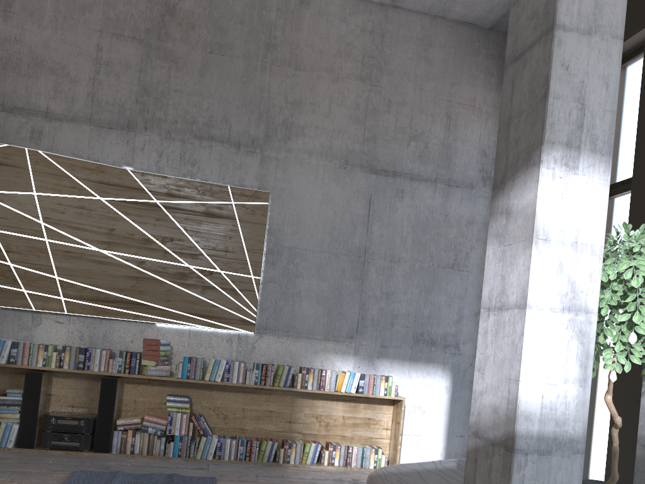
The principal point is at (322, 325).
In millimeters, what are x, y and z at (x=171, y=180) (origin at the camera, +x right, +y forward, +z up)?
(-1553, 5685, 1489)

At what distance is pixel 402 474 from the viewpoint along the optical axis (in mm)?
4101

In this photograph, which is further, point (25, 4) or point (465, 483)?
point (25, 4)

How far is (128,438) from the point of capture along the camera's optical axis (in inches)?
212

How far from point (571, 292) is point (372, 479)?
2.21 meters

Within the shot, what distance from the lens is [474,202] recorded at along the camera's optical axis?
21.0 ft

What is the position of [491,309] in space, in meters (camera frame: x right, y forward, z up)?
(0.96, 3.14, 0.09)

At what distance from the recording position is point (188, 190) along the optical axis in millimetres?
5726

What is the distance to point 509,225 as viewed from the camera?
3034 millimetres

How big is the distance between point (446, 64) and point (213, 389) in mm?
4500

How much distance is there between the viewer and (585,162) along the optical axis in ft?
9.33

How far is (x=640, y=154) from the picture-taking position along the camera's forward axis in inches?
175

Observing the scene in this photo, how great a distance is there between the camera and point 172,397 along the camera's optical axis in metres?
5.46

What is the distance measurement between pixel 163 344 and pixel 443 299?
3.11 meters

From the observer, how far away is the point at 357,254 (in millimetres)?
6122

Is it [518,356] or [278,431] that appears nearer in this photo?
[518,356]

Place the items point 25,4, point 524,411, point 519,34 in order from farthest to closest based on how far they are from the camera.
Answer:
point 25,4 > point 519,34 > point 524,411

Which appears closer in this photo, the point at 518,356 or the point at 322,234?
the point at 518,356

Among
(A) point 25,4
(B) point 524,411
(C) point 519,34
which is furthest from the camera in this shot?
(A) point 25,4

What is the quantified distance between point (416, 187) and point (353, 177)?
75 cm

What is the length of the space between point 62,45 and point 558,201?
16.9ft

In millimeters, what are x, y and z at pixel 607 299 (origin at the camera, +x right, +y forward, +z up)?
(1511, 2927, 136)

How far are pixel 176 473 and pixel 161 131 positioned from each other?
135 inches
